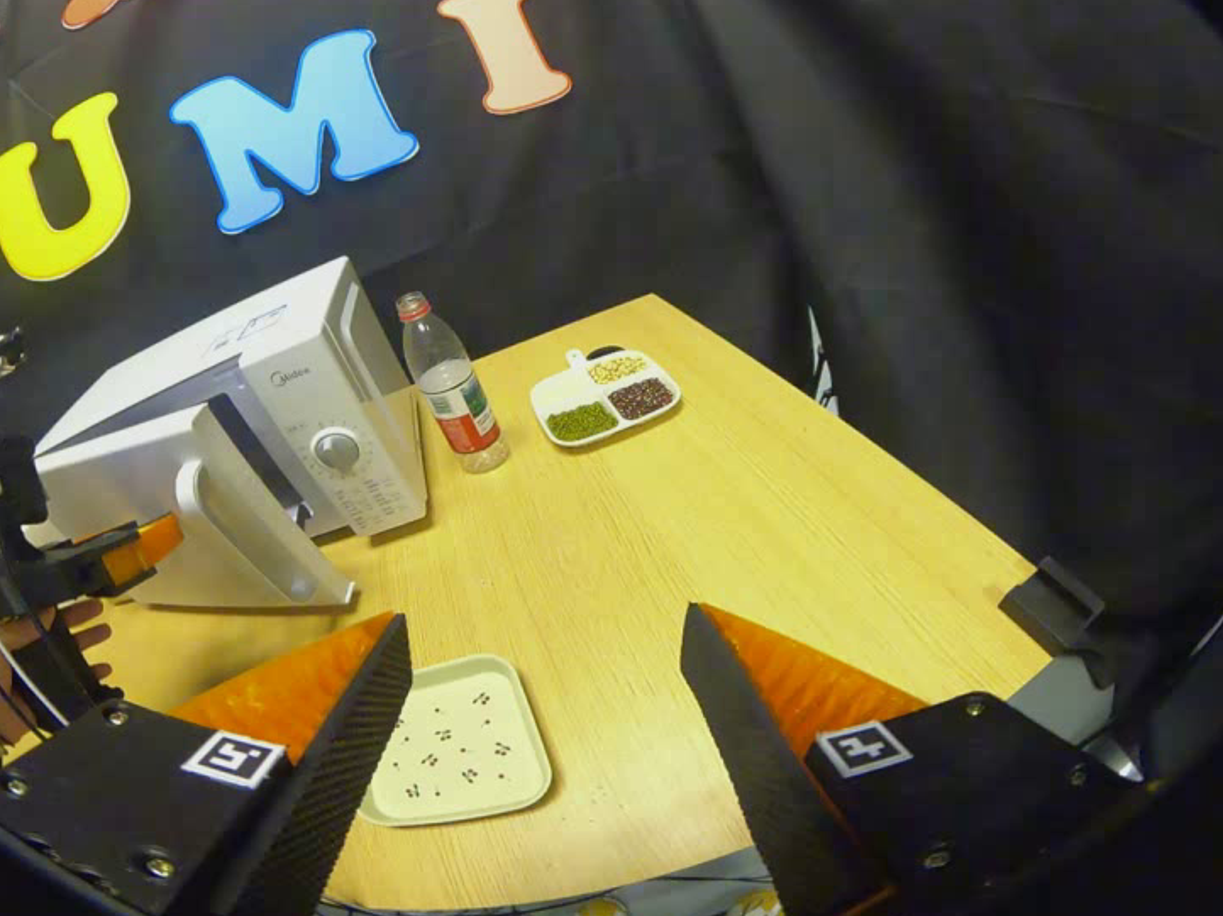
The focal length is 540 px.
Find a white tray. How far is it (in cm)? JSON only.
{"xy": [569, 390], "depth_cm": 65.1}
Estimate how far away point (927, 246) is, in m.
0.544
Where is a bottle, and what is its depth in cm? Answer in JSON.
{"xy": [441, 364], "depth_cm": 52.4}
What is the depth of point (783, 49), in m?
0.580
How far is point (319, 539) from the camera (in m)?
0.553
